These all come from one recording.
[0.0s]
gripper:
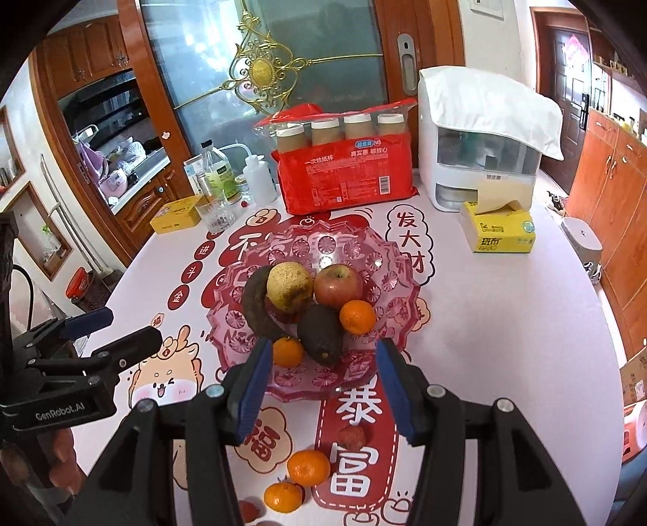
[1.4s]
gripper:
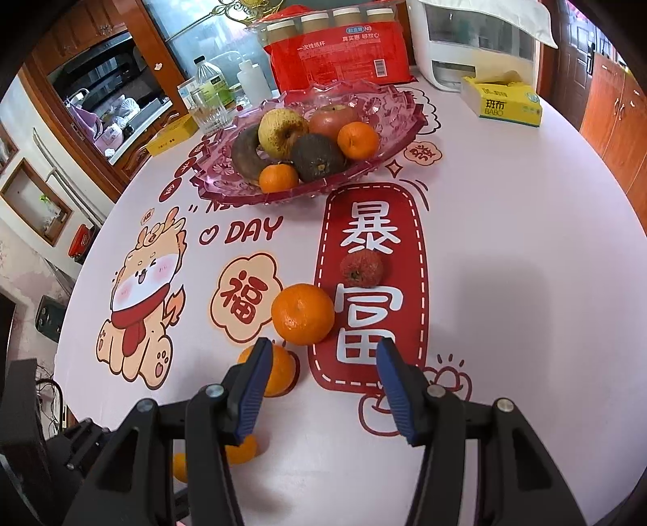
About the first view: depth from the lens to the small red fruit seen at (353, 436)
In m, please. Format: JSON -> {"estimate_m": 0.220}
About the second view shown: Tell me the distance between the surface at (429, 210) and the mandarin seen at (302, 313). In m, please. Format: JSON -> {"estimate_m": 0.159}
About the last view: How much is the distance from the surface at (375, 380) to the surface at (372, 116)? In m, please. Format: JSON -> {"estimate_m": 0.308}
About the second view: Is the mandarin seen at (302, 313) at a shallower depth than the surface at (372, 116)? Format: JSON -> {"estimate": true}
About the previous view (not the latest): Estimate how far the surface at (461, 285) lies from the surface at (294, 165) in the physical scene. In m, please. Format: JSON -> {"estimate_m": 0.366}
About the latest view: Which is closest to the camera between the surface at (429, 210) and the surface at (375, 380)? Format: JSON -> {"estimate": "surface at (375, 380)"}
